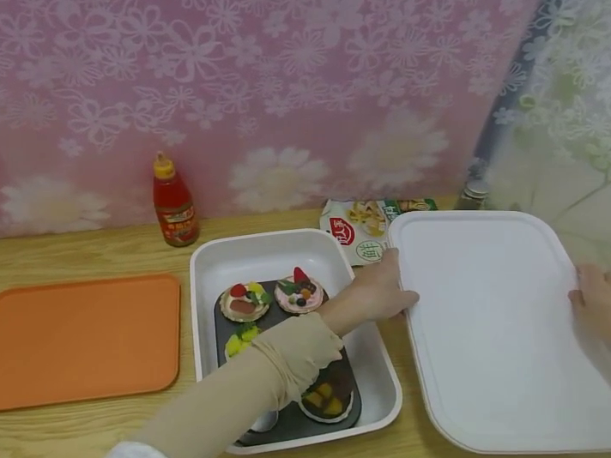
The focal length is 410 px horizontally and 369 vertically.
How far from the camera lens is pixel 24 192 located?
0.659 meters

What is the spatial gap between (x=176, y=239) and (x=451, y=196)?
0.585 m

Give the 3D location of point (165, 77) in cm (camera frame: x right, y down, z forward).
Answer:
(-18.7, -22.5, 53.5)

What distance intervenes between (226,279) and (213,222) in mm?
160

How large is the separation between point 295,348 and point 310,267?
36.0 cm

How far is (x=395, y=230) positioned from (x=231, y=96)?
1.070 feet

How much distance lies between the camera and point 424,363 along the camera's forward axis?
51.1 centimetres

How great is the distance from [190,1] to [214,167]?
0.950ft

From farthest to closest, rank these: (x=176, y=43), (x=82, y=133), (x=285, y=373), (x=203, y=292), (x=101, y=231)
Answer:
(x=101, y=231), (x=203, y=292), (x=82, y=133), (x=176, y=43), (x=285, y=373)

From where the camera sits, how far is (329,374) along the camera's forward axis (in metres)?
0.522

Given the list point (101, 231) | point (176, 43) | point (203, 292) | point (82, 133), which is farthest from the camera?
point (101, 231)

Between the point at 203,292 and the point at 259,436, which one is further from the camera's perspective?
the point at 203,292

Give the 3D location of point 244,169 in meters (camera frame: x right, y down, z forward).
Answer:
(-0.107, -0.117, 0.716)

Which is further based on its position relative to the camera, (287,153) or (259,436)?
(287,153)

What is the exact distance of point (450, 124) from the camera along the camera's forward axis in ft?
2.436

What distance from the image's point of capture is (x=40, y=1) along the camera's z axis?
0.429 meters

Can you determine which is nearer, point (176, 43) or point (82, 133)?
point (176, 43)

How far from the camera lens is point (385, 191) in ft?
2.821

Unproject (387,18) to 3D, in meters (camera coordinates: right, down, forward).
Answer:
(0.109, -0.313, 0.557)

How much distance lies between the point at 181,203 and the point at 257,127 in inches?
7.59

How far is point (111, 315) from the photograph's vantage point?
0.586 meters

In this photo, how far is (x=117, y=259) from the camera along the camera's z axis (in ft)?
2.403

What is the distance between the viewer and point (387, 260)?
518mm
